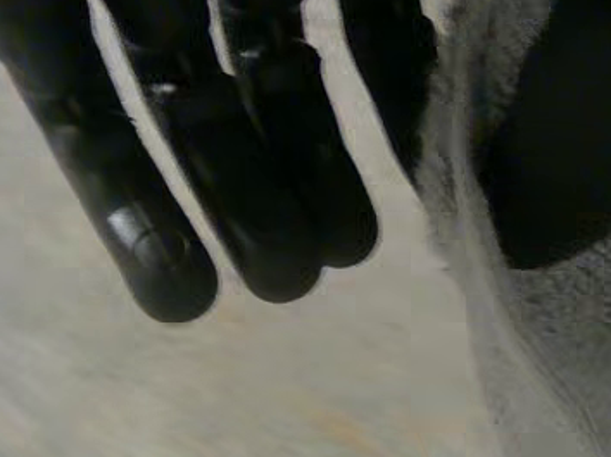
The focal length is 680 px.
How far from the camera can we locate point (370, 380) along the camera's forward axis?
562mm

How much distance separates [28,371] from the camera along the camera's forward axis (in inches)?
28.60

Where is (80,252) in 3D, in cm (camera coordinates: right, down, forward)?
(-24.0, 2.7, 74.5)

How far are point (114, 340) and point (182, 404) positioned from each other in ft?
0.354

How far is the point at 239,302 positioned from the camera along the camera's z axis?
641mm

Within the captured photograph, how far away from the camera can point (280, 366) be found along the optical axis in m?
0.602

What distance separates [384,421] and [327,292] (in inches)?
5.00

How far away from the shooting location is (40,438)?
693 mm

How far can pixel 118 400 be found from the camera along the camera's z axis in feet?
2.189

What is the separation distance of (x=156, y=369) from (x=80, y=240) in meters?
0.180

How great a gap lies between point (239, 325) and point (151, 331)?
101 mm

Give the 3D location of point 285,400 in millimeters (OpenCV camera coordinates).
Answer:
(-17, 153, 589)

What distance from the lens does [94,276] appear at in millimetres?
727

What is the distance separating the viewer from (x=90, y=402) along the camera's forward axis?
68.0 cm

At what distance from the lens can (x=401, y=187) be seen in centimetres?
60.5

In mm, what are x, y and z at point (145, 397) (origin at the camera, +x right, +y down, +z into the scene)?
(-154, 164, 653)
